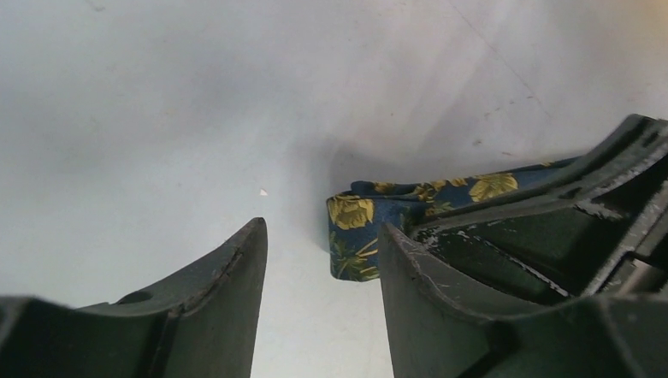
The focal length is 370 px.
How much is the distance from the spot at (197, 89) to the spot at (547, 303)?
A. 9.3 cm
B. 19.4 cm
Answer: B.
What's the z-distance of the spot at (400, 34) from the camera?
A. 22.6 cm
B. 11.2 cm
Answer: A.
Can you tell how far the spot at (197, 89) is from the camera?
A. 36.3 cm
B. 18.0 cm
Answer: B.
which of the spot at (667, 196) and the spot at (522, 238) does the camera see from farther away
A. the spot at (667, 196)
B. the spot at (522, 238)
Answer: B.
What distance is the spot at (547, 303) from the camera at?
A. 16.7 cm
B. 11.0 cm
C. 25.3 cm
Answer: A.
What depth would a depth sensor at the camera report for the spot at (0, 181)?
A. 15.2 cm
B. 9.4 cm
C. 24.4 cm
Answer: A.
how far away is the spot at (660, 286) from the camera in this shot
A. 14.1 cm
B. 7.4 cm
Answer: A.
